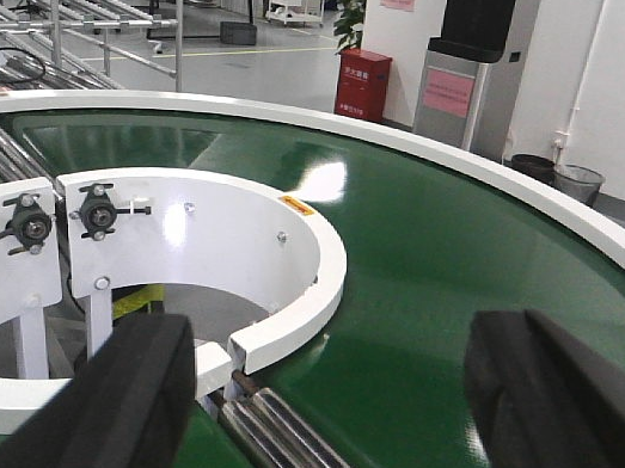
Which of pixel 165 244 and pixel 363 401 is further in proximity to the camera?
pixel 165 244

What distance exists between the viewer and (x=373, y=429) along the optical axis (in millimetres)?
631

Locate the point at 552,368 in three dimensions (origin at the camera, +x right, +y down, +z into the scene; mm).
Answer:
(39, 22, 98)

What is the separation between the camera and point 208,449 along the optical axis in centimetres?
58.8

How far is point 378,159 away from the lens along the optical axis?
136.0 cm

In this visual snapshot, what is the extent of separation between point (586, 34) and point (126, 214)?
2602 mm

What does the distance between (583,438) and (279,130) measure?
4.653 feet

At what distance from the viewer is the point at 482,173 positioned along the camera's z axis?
50.83 inches

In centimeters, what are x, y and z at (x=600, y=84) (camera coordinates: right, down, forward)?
(141.8, -74.0, 284.2)

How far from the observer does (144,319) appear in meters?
0.12

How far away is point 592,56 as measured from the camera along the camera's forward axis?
9.287ft

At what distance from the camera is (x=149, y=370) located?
10.0 cm

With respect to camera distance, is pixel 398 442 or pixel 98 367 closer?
pixel 98 367

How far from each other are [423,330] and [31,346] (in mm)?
677

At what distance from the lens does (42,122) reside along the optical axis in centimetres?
135.6

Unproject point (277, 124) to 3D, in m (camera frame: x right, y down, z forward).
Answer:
(-0.090, -0.284, 1.517)

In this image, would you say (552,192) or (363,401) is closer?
(363,401)

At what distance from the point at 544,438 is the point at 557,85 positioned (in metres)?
3.23

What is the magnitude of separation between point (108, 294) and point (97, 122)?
47.4cm

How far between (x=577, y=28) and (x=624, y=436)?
320.6cm

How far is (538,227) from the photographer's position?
111.0 cm

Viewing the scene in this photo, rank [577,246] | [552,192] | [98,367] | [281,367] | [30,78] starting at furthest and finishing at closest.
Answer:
[30,78] > [552,192] > [577,246] > [281,367] > [98,367]

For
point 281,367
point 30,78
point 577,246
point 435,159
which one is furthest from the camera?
point 30,78
